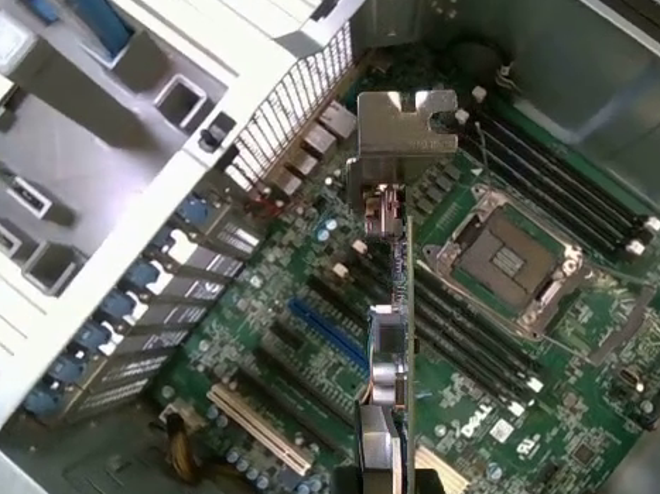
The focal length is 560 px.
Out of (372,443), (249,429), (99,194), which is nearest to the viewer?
(372,443)

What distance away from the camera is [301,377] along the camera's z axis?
1.270ft

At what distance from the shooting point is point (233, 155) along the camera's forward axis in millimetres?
275

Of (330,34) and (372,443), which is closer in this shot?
(372,443)

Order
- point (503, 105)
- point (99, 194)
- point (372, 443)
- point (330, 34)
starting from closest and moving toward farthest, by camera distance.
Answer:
point (372, 443) < point (330, 34) < point (503, 105) < point (99, 194)

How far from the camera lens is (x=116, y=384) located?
1.083 feet

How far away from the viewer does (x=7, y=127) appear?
1.453 ft

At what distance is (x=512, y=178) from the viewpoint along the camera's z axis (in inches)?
15.35

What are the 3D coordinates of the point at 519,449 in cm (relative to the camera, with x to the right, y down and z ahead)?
(12.8, 13.7, 36.7)

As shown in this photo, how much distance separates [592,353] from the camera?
1.212ft

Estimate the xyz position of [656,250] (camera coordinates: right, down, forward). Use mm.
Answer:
(225, 2, 377)

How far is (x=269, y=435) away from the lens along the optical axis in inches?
14.68

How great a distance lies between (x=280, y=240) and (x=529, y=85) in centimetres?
20.0

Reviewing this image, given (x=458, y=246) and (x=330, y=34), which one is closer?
(x=330, y=34)

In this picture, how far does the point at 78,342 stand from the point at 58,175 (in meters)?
0.209

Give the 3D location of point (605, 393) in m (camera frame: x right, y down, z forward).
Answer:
(0.187, 0.099, 0.366)

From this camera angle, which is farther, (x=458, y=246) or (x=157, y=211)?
(x=458, y=246)

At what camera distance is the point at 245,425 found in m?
0.374

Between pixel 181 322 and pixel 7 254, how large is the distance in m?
0.150

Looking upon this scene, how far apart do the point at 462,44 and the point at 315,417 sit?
0.271m

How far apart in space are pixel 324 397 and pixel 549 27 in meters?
0.264

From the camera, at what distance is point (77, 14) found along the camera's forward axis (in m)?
0.368

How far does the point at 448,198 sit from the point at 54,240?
300mm
